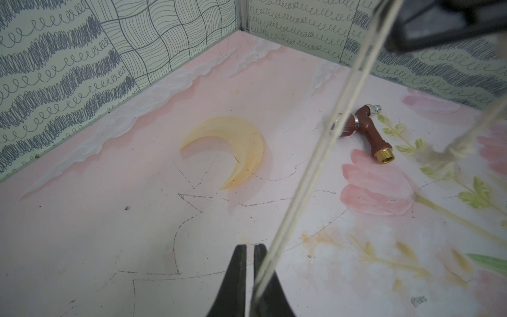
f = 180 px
I need the approach-axis distance from the fingertips to the brown hose nozzle.
1) 0.120 m
2) 0.230 m
3) 0.439 m
2
how far left or right do the fingers have to go to be in line with the brown hose nozzle
1) right by 0.187 m
2) left by 0.187 m
1
